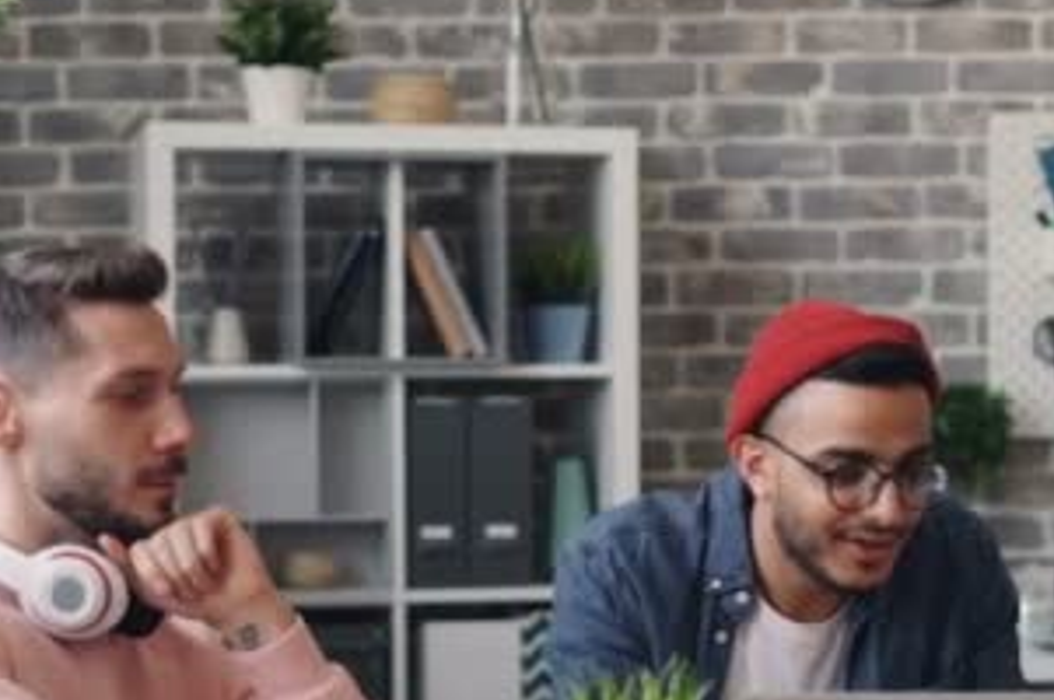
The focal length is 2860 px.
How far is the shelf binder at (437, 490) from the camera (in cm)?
514.1
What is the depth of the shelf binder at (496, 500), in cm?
516.0
